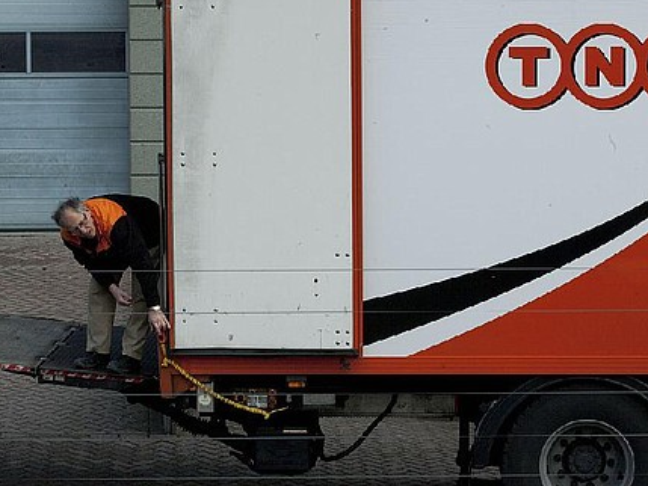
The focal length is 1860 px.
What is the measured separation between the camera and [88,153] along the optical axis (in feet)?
66.8

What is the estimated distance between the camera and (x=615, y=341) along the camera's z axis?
383 inches

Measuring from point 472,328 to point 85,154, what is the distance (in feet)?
36.8

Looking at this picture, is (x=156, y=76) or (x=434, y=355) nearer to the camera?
(x=434, y=355)

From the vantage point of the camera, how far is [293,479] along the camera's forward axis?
11794mm

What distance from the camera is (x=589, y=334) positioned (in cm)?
974

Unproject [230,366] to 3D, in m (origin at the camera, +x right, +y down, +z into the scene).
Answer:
(-0.50, 0.65, 9.88)

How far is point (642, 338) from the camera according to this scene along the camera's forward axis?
31.9 feet

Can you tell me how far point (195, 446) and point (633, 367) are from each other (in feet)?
13.1

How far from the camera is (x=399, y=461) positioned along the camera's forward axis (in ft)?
40.0

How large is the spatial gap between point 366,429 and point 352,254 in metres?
1.48

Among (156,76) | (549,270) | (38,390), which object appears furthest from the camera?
(156,76)

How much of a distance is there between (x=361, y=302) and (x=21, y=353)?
208 cm

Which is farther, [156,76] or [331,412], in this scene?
[156,76]

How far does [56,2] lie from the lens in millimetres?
20212

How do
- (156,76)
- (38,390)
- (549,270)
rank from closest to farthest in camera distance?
(549,270) < (38,390) < (156,76)

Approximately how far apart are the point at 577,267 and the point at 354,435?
2.68 m

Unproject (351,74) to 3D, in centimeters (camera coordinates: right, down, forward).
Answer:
(14, -87, 962)

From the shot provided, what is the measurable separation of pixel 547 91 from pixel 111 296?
9.01 ft

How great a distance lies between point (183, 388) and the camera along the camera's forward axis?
9972 millimetres

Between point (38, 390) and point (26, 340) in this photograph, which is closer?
point (26, 340)

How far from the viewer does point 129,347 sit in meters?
10.3

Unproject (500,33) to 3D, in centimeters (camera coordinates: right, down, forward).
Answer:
(92, -109, 963)
